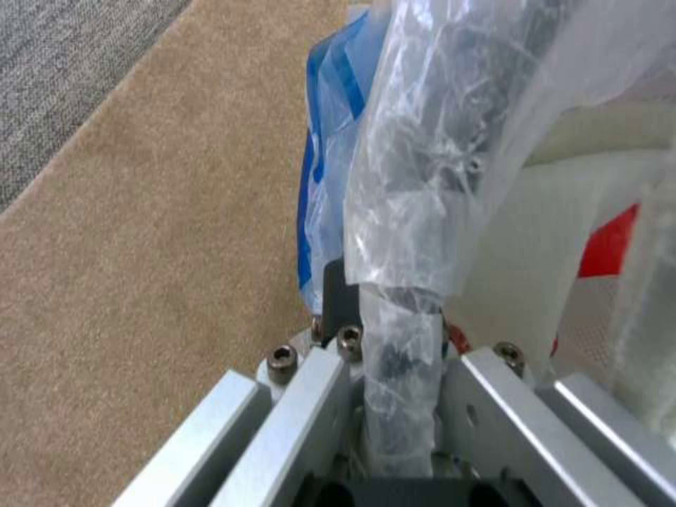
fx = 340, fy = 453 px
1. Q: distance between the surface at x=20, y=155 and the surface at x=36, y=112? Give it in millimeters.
The real-world distance between the surface at x=20, y=155 and the surface at x=36, y=112 is approximately 48 mm.
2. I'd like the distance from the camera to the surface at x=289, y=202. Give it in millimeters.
From where the picture was taken, the surface at x=289, y=202 is about 458 mm away.
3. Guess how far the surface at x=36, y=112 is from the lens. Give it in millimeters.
The surface at x=36, y=112 appears at a camera distance of 403 mm.
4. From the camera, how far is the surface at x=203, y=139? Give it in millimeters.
Looking through the camera, the surface at x=203, y=139 is about 444 mm away.
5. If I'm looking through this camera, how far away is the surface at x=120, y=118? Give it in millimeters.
The surface at x=120, y=118 is at a depth of 415 mm.
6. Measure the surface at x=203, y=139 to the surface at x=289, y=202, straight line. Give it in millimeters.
The Euclidean distance from the surface at x=203, y=139 to the surface at x=289, y=202 measures 125 mm.
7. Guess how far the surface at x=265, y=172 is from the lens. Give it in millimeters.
From where the picture was taken, the surface at x=265, y=172 is about 460 mm away.
